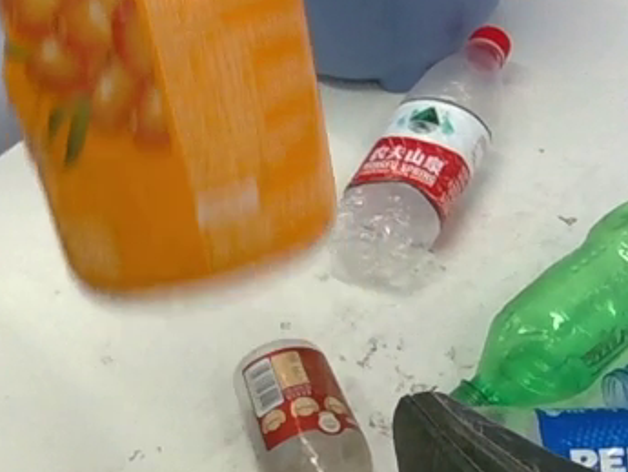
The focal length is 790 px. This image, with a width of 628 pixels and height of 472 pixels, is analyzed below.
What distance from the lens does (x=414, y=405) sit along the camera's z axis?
0.144 meters

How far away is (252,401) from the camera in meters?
0.434

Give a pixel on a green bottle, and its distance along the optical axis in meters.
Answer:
(583,308), 0.439 meters

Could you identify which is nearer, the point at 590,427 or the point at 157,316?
the point at 590,427

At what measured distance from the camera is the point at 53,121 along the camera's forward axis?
143 mm

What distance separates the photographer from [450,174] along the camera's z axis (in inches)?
21.22

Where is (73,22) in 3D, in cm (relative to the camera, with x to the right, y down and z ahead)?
(-4.1, -3.7, 13.5)

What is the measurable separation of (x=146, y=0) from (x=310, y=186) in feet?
0.159

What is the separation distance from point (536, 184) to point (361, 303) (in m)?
0.151

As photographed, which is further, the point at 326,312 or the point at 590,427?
the point at 326,312

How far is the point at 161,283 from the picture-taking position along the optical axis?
5.95 inches

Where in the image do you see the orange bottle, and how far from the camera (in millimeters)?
(164, 71), 136 millimeters

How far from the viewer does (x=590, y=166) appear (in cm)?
58.1

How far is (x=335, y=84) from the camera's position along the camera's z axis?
69.8 centimetres

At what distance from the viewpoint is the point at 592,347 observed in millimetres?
433

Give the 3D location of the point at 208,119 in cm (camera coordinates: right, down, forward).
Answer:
(-1.9, -2.1, 14.2)

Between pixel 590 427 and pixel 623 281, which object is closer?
pixel 590 427

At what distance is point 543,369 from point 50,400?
31.3cm

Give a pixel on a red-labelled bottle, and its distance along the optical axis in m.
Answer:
(419,163), 0.537 m

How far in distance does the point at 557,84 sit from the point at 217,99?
54.9 centimetres
